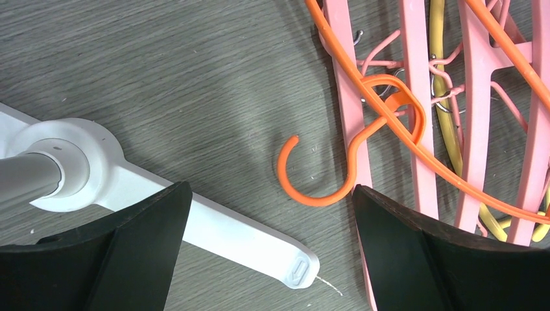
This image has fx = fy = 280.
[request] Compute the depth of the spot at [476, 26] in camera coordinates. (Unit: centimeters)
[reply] about 19.9 cm
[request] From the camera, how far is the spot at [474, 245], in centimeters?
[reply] about 6.7 cm
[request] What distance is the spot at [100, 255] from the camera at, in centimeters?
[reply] about 7.4 cm
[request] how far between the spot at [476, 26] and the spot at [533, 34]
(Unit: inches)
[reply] about 1.9 in
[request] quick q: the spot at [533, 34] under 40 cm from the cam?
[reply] yes
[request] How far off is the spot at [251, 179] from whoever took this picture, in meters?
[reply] about 0.216 m
